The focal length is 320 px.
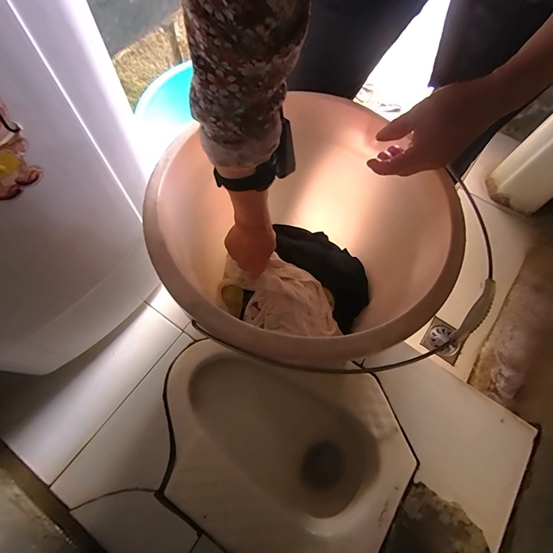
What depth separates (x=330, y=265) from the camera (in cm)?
61.5

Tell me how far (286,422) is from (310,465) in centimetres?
9.5

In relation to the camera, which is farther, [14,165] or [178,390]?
[178,390]

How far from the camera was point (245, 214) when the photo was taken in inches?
17.26

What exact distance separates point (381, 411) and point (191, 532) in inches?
14.97

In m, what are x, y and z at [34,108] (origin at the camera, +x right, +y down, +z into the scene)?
(-0.215, -0.149, 0.287)

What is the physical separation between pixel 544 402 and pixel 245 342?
673 mm

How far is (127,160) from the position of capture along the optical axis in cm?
41.3

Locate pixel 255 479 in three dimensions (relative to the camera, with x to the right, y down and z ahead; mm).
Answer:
(-37, 356, 567)

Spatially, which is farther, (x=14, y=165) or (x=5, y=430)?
(x=5, y=430)

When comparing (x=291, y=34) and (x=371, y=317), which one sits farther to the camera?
(x=371, y=317)

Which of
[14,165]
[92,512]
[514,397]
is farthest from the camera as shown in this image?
[514,397]

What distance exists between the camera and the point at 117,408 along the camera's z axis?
0.598 m

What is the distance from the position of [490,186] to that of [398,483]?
2.947 feet

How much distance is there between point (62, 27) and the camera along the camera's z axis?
280 mm

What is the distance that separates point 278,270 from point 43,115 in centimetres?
38.1

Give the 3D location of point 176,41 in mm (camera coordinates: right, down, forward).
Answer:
(-288, -675, 933)

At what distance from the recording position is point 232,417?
2.038 feet

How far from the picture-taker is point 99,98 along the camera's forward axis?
344 mm

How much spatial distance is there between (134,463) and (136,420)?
0.232 ft

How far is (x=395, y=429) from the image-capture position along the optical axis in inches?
23.15

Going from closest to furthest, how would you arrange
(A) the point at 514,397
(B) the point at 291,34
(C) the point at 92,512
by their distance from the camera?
(B) the point at 291,34 < (C) the point at 92,512 < (A) the point at 514,397

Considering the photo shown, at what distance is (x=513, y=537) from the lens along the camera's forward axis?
51.6 cm
